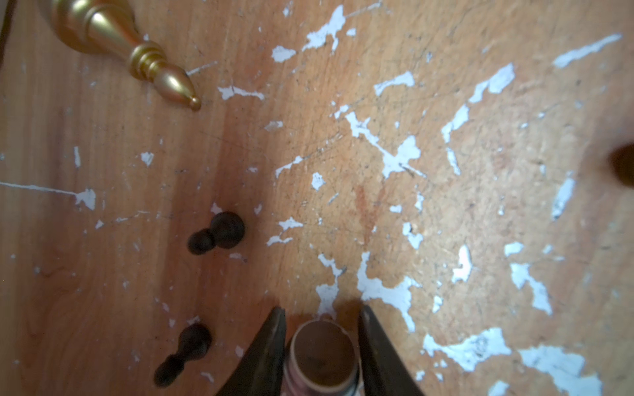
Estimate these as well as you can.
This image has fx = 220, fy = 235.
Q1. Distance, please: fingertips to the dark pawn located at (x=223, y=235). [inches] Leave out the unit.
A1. 2.1

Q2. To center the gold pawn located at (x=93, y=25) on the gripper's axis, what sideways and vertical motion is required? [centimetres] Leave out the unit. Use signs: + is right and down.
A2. (-8.8, -10.3)

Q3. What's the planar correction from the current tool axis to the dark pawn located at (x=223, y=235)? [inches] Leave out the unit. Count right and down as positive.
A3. (-1.6, -1.2)

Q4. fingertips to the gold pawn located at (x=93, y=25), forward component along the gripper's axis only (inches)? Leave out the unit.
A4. 1.6

